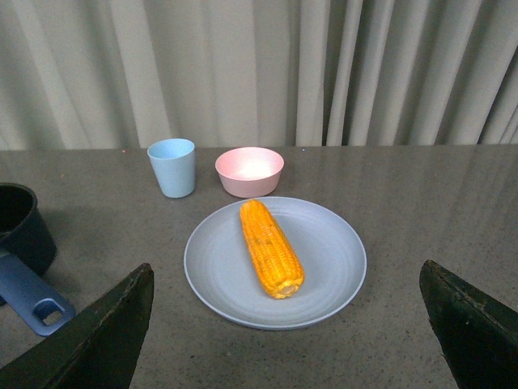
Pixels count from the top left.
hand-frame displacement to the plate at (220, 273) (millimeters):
left 57 / down 211 / forward 223
